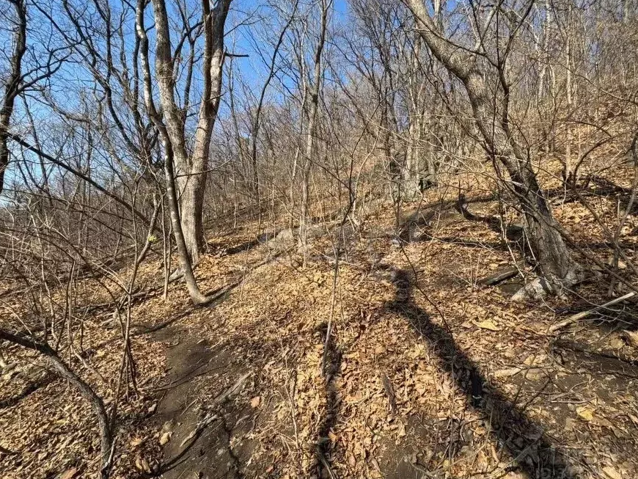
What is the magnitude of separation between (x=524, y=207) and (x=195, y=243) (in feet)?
21.5

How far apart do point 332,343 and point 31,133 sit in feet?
19.4

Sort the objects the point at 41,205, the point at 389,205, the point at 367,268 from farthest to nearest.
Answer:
the point at 389,205 → the point at 367,268 → the point at 41,205

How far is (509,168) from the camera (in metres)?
3.33

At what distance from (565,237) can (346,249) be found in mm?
4395

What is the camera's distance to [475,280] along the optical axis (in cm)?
410

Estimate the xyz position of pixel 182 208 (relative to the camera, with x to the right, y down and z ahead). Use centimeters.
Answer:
(-302, -68, 724)

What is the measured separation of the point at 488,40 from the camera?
287 cm

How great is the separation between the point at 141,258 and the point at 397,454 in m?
3.35

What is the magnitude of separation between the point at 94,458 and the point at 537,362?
4.13 m

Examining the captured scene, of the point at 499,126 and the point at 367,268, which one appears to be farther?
the point at 367,268

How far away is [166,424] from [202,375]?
0.66m

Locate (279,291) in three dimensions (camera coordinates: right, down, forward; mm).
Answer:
(-655, 910, 5429)

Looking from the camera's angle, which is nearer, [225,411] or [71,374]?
[71,374]

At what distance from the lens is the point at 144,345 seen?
190 inches

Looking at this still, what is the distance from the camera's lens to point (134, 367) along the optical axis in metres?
3.71

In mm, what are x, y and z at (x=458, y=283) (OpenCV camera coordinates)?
(1962, 617, 4180)

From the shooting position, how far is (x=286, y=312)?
15.5 ft

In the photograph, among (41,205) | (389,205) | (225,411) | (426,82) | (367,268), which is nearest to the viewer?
(225,411)

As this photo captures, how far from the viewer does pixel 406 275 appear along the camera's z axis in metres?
4.87

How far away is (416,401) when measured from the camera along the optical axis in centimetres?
270

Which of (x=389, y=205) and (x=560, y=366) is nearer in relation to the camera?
(x=560, y=366)

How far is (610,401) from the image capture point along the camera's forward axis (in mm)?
2083
